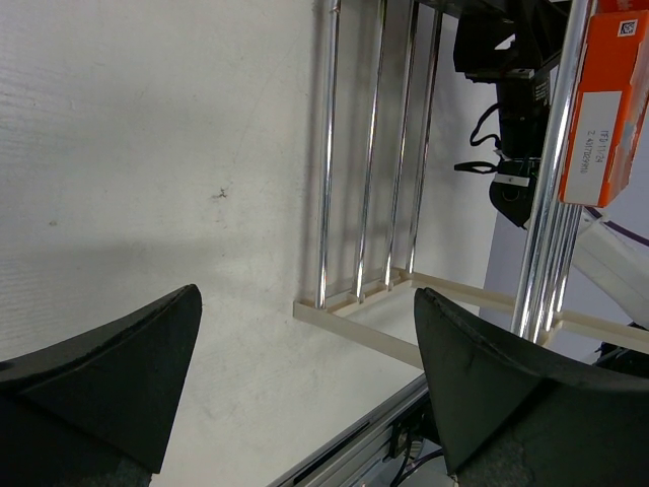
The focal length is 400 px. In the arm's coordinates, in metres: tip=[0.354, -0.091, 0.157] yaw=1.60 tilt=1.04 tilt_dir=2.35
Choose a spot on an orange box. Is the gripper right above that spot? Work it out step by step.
Orange box: pixel (614, 83)
Where the gripper would land: (128, 237)
Gap right in the image ≈ 0.166 m
Gap up in the image ≈ 0.086 m
Image right, in the arm's axes = (cos(yaw), sin(yaw)) = (cos(1.60), sin(1.60)) = (-0.029, 1.000)
Image up, in the arm's axes = (-sin(yaw), cos(yaw)) = (-1.000, -0.029)
Move = gap right · image right + gap up · image up = 0.166 · (-0.029, 1.000) + 0.086 · (-1.000, -0.029) = (-0.091, 0.164) m
Target = tip + move = (0.354, -0.091) + (-0.091, 0.164) = (0.263, 0.073) m
Distance to move = √((-0.091)² + 0.164²) = 0.188 m
Lined up (within 0.02 m)? 0.188 ≥ 0.02, so no
